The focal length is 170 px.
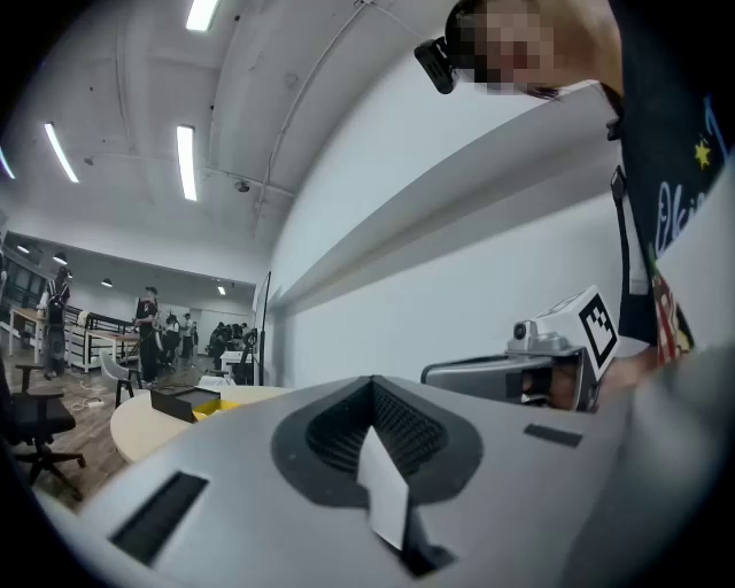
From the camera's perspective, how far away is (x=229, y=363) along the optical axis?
7.266 feet

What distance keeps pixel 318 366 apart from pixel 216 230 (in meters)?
3.551

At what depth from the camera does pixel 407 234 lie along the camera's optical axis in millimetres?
629

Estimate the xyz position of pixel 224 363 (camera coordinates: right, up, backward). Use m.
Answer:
(-2.081, -1.010, -1.992)

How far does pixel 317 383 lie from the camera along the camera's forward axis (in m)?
1.033

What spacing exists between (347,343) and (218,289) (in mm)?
6167

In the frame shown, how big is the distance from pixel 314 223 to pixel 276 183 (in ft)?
5.305

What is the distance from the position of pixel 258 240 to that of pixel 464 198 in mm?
3876

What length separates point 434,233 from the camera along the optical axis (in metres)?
0.535

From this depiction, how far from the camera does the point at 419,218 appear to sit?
56.4 centimetres

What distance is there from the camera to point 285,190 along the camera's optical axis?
207.6 centimetres

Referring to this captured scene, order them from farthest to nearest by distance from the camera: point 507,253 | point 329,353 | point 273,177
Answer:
point 273,177 → point 329,353 → point 507,253

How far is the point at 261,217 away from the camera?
260.8 cm

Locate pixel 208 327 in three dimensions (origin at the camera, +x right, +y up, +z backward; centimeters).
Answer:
(-504.4, -107.1, -428.5)

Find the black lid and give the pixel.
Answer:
[176,400]

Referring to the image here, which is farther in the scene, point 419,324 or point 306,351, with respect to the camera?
point 306,351

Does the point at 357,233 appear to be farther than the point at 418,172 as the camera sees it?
Yes

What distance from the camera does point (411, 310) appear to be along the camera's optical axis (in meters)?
0.568
